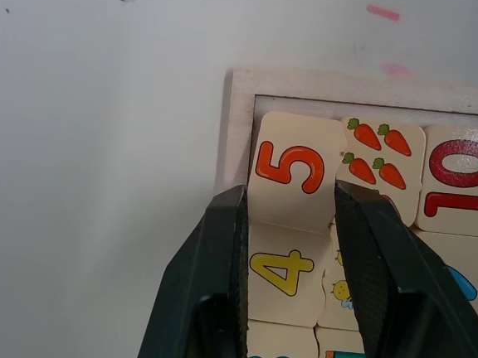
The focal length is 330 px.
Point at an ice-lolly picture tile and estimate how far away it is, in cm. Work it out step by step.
Pixel: (467, 162)
Endpoints: (458, 233), (470, 129)
Apparent span = √((470 − 458)² + (233 − 129)²) = 105 px
True span ≈ 3.5 cm
Depth = focal length × true span / apparent span = 330 × 3.5 / 105 = 11.0 cm
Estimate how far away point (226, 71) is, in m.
0.110
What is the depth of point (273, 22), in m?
0.108
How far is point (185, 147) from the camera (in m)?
0.112
